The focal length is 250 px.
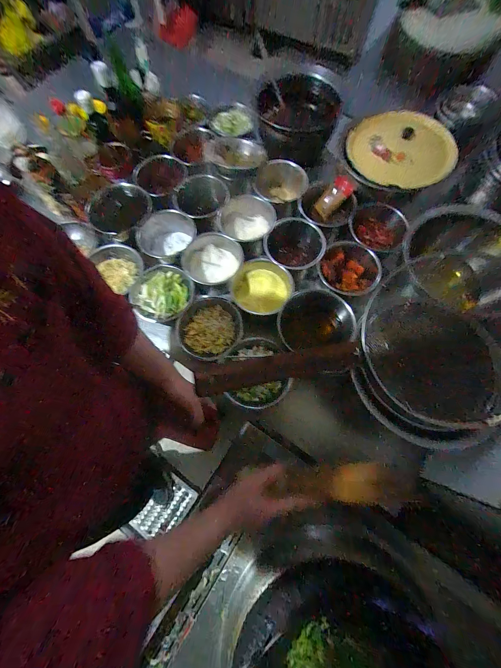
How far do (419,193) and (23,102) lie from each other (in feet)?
3.575

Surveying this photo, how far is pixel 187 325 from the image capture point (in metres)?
0.646

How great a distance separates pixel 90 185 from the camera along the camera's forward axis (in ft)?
2.398

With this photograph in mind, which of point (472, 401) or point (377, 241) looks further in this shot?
point (377, 241)

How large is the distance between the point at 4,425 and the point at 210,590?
53.5 centimetres

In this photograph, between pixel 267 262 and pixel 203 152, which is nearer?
pixel 267 262

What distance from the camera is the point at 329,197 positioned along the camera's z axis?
2.333 ft

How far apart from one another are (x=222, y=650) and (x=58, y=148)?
1293mm

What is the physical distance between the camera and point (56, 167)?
2.267ft

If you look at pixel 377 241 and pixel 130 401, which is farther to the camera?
pixel 377 241

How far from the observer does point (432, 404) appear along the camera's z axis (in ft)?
1.596

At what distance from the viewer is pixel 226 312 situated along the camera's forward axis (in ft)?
2.152

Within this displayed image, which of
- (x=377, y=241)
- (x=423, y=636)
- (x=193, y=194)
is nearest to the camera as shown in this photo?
(x=423, y=636)

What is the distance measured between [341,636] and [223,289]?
75.4 centimetres

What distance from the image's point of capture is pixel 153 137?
0.767m

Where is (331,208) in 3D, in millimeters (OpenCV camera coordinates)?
(240, -371, 732)

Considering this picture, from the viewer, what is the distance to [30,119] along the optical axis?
69.1 centimetres

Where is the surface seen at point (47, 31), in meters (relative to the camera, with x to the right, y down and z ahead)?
(-0.501, -0.746, 0.608)

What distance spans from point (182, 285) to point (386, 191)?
1.956ft

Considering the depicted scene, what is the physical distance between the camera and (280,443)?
59.0 centimetres

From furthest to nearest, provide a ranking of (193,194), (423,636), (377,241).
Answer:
(193,194), (377,241), (423,636)

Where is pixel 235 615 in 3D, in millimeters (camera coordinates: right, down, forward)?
(-30, 587, 515)

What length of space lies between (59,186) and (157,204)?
26.9 centimetres
